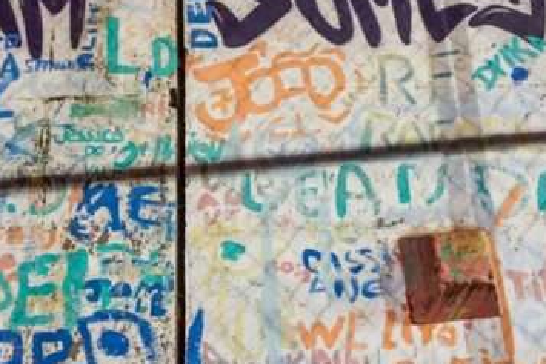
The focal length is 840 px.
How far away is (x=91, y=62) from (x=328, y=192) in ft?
4.15

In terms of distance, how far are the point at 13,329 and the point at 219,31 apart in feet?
5.32

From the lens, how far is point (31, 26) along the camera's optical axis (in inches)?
156

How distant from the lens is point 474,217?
12.2ft

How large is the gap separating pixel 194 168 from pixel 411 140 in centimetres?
99

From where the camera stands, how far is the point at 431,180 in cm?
376

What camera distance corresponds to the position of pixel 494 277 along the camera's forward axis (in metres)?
3.61

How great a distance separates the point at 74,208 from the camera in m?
3.70

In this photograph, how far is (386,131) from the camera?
383 centimetres

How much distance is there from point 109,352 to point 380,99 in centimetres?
164

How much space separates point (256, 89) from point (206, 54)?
0.95ft

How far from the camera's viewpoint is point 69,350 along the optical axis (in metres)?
3.52

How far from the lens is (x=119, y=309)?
3.56 m

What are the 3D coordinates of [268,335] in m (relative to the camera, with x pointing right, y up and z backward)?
(-0.02, -0.64, -3.56)

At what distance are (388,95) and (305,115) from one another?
398 mm

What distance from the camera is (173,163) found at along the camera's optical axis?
3.74 meters

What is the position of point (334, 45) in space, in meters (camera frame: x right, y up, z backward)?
(0.29, 0.65, -3.93)

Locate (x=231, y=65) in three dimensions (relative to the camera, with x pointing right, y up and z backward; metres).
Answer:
(-0.19, 0.55, -3.89)
